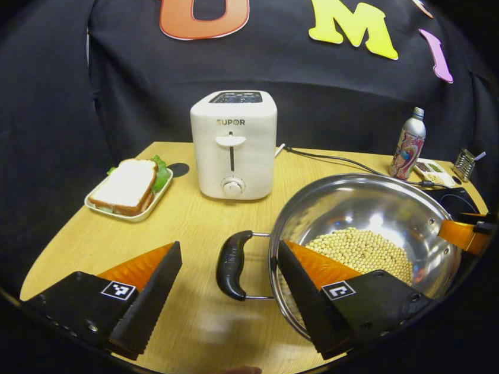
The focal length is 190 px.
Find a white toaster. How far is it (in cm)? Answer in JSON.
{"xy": [234, 143], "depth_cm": 21.6}
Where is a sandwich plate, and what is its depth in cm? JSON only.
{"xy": [126, 190], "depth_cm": 24.1}
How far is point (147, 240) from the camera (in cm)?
20.5
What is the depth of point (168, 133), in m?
0.53
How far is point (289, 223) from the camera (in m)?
0.17
